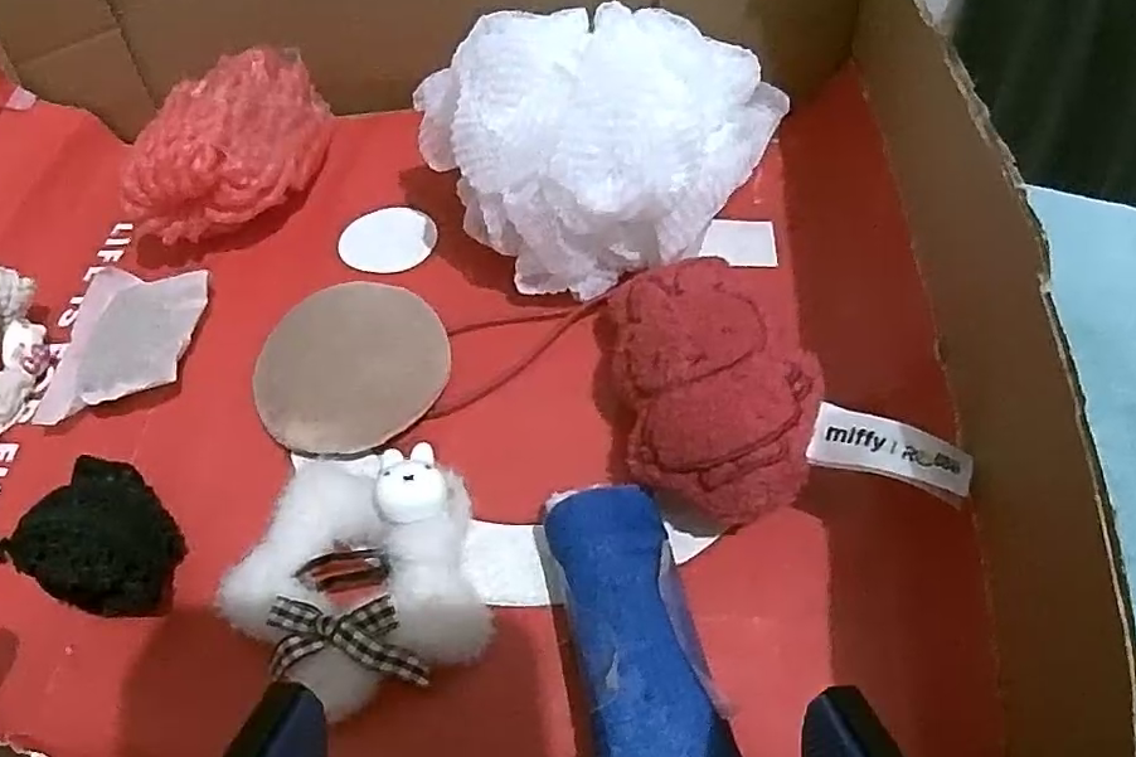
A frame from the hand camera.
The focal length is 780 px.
Test: the dark red plush at pixel (723, 396) width greater than 0.03m?
=> yep
From the camera, how far is the dark red plush at pixel (723, 396)? A rough figure will do.
=> 0.16m
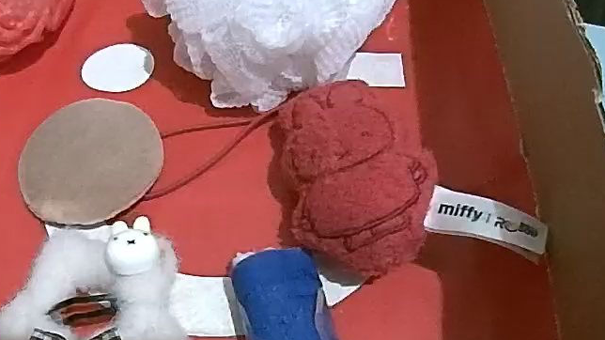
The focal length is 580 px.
From the camera, how far is the dark red plush at pixel (363, 179)? A rough figure will do.
=> 0.16m
